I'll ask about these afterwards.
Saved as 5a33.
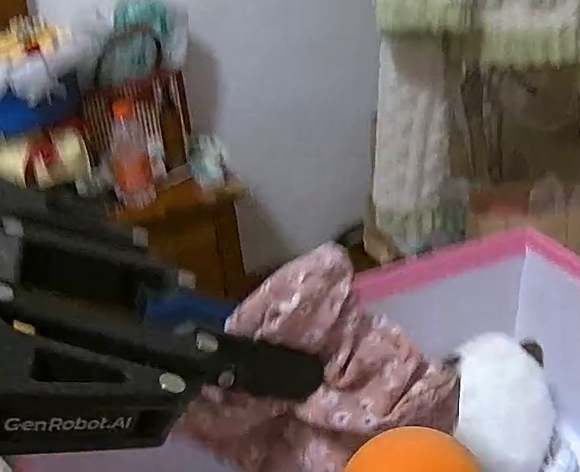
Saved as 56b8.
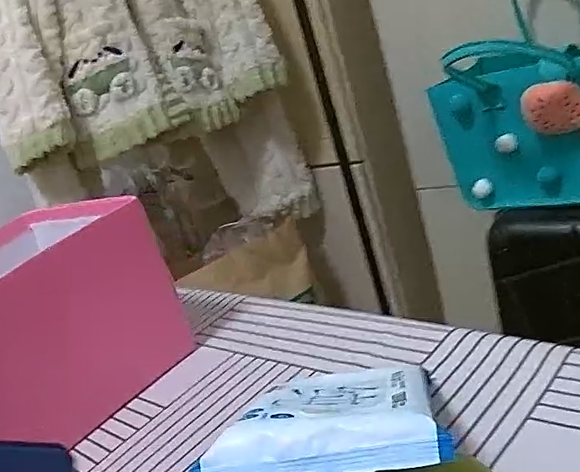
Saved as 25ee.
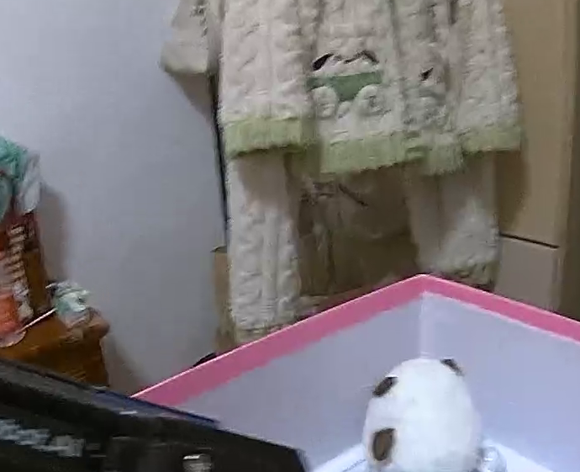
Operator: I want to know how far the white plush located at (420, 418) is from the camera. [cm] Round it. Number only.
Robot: 34
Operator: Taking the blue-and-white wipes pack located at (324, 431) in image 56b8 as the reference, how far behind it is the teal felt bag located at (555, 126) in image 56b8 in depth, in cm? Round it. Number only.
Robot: 55
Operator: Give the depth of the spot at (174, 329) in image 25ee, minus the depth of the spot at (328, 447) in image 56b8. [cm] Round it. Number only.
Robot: 144
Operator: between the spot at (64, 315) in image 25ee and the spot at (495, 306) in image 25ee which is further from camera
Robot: spot at (64, 315) in image 25ee
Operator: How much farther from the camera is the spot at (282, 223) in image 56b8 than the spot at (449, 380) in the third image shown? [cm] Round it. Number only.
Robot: 101
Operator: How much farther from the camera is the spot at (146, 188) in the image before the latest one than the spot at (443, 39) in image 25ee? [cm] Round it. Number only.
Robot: 52
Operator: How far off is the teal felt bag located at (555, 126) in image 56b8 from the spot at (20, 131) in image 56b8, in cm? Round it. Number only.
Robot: 83
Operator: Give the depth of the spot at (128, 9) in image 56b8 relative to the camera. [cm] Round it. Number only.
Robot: 111
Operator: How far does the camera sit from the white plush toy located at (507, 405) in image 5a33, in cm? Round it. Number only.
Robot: 28
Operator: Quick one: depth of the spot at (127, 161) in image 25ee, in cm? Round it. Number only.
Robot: 148
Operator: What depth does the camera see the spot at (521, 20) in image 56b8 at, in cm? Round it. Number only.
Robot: 88
